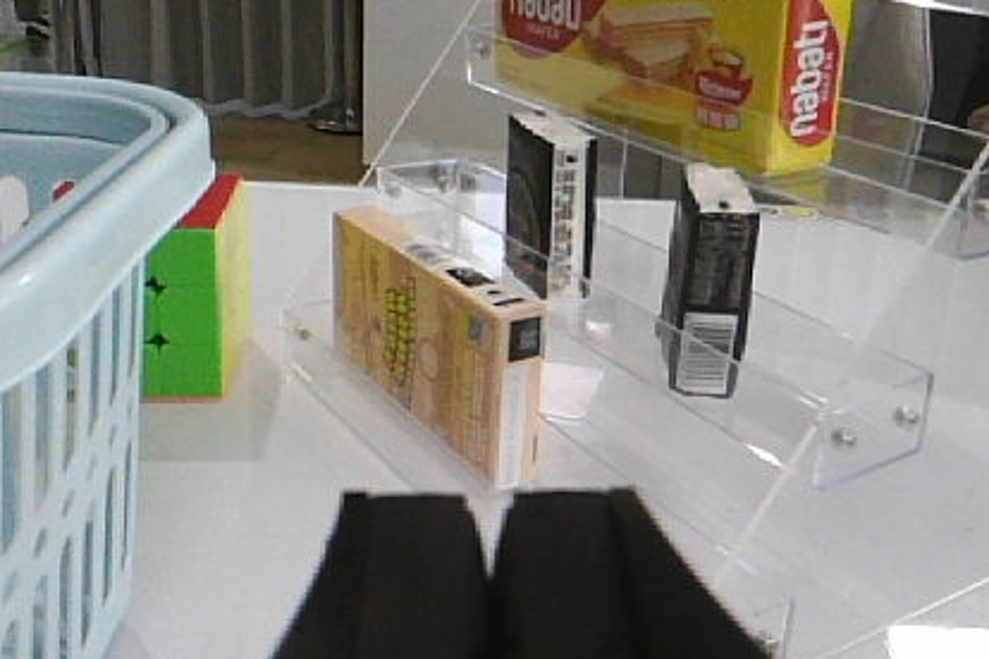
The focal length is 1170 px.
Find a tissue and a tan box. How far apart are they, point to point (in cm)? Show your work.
Tissue: pixel (550, 201), depth ~ 50.0 cm
Tan box: pixel (431, 335), depth ~ 52.2 cm
Gap across the image ~ 7.8 cm
Depth gap = 52.2 - 50.0 = 2.2 cm
Distance = sqrt(gap across the image**2 + depth gap**2) = sqrt(7.8**2 + 2.2**2) = 8.1 cm
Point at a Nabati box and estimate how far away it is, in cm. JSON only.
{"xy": [679, 27], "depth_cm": 48.4}
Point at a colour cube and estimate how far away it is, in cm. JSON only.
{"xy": [192, 292], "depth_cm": 55.6}
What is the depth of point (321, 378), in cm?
60.2
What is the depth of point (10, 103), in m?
0.391
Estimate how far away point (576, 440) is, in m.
0.558
